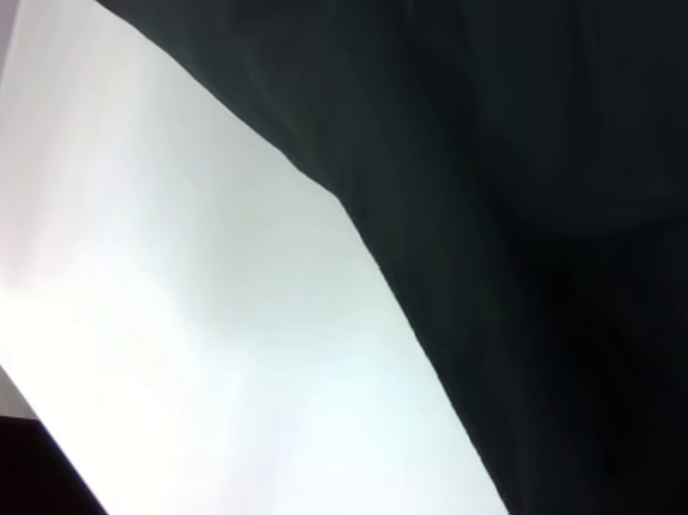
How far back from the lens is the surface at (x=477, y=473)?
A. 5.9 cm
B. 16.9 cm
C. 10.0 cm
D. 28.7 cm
D

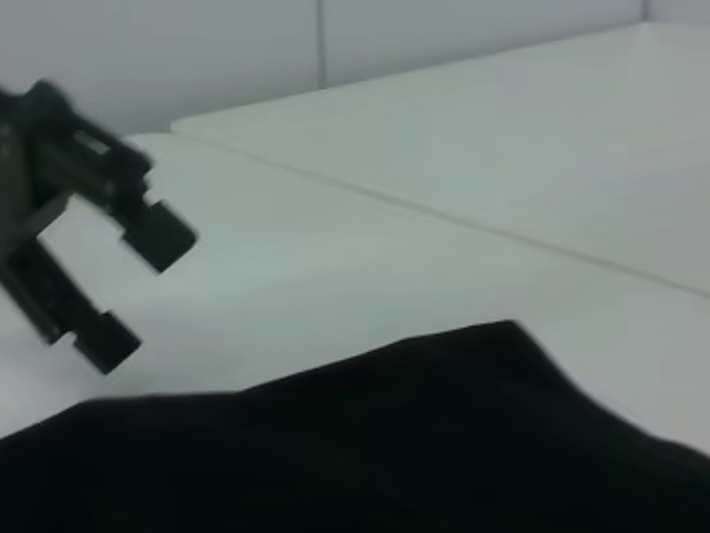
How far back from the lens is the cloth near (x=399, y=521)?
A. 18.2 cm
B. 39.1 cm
B

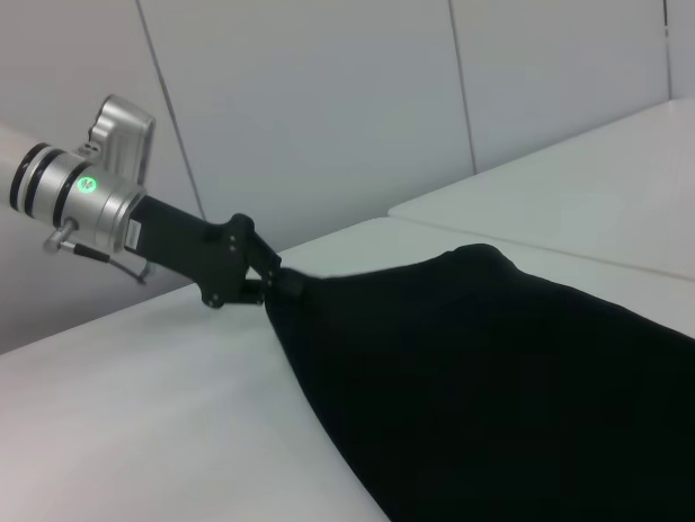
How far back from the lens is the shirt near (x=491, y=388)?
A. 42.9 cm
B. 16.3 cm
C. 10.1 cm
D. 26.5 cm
A

